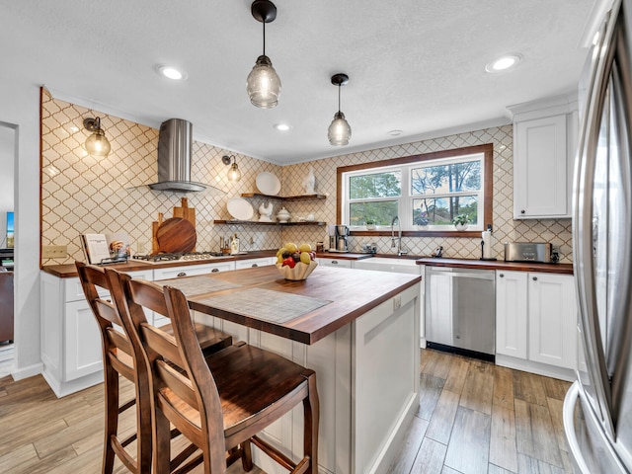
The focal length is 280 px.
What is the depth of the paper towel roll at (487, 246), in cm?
298.2
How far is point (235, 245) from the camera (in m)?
3.676
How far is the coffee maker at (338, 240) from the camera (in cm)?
403.5
